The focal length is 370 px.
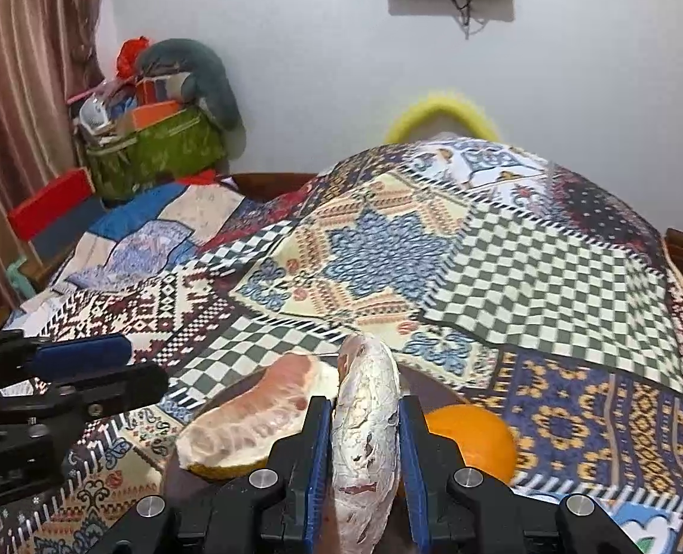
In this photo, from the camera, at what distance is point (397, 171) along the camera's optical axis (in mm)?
438

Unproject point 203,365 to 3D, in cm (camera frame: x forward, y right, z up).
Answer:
(26.3, -10.6, -6.5)

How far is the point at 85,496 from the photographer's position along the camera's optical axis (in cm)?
17.3

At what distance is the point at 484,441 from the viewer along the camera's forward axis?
14.8 centimetres

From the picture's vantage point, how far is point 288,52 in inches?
49.41

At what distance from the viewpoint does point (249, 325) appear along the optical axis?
0.31 metres

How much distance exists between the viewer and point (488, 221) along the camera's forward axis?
15.60 inches

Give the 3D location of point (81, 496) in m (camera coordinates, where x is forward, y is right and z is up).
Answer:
(0.173, -0.183, -0.142)

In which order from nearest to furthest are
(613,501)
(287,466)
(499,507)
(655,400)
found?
(499,507), (287,466), (613,501), (655,400)

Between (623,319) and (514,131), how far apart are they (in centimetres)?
105.0

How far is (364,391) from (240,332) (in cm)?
21.8

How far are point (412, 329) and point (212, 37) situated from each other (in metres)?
1.62

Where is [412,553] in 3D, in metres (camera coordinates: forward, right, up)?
(0.143, 0.034, -0.136)

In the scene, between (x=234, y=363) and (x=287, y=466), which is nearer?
(x=287, y=466)

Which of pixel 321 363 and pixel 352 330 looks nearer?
pixel 321 363

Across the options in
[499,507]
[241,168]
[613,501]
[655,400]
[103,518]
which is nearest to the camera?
[499,507]

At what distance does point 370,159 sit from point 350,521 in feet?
1.69

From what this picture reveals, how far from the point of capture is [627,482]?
0.477 feet

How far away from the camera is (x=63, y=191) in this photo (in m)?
0.83

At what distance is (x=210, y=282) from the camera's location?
344mm

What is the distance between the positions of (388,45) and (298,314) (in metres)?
1.18

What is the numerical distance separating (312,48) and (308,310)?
1.27m
